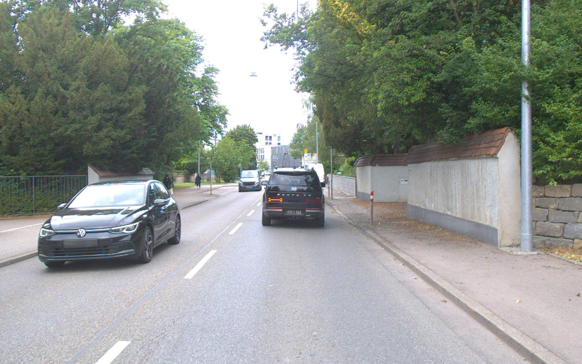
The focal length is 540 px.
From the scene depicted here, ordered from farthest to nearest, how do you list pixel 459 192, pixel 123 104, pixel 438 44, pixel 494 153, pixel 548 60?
pixel 123 104 > pixel 459 192 > pixel 438 44 > pixel 494 153 > pixel 548 60

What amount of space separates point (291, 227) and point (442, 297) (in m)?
9.30

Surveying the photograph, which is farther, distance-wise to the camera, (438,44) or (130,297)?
(438,44)

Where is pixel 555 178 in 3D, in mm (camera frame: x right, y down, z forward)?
(4803, -65, 9647)

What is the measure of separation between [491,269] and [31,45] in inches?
792

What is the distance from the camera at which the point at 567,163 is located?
9728 millimetres

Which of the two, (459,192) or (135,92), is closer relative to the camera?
(459,192)

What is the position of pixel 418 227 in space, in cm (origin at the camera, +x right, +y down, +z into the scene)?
(346, 116, 1445)

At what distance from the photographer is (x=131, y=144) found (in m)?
25.9

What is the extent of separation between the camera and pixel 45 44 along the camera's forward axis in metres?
22.7

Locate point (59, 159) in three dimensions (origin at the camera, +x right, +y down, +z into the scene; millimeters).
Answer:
(-10596, -987, 24853)

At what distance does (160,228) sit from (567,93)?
7.78 m

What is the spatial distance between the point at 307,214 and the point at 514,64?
7291 mm

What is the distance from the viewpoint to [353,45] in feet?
40.5

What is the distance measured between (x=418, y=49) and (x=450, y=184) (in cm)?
349

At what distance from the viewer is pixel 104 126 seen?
24410 mm

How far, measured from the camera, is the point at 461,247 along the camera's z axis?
10.4 metres

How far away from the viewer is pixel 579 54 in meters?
9.33

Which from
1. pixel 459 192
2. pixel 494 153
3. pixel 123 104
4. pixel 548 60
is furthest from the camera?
pixel 123 104

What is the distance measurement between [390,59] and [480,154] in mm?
2885

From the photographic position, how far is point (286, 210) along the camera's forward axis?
14842 mm

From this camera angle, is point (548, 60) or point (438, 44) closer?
point (548, 60)

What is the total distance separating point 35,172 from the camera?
22.9 m
